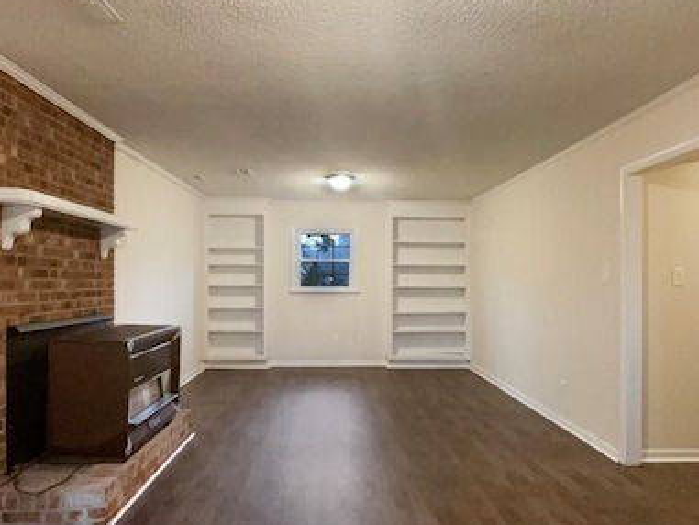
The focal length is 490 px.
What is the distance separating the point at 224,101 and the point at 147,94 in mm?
458

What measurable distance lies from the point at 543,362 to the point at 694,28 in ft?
10.8

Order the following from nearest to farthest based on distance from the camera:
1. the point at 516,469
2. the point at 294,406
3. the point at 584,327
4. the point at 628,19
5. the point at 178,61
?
the point at 628,19 → the point at 178,61 → the point at 516,469 → the point at 584,327 → the point at 294,406

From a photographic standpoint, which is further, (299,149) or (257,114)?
(299,149)

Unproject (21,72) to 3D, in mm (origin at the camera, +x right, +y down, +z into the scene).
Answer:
(-1791, -1031, 2730)

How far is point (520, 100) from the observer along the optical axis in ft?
10.2

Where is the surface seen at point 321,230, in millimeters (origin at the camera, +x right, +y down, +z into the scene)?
(-410, -468, 7392)

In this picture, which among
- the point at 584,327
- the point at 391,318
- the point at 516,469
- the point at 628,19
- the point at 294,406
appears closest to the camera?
the point at 628,19

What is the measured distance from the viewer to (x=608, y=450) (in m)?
3.58

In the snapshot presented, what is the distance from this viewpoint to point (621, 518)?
264cm

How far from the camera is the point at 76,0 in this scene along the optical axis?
203 cm

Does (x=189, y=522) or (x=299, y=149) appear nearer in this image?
(x=189, y=522)

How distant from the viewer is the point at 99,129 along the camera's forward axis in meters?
3.67

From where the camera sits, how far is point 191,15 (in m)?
2.14

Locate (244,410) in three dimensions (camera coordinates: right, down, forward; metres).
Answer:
(-1.04, 1.47, 4.88)

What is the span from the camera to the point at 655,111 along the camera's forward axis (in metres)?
3.14

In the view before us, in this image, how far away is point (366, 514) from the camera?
2676 mm

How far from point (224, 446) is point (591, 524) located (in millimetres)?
2534

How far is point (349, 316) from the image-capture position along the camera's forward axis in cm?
739

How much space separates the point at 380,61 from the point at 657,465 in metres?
3.26

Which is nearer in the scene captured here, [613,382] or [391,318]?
[613,382]

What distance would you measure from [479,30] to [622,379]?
2558 millimetres

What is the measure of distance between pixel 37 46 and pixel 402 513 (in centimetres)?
305
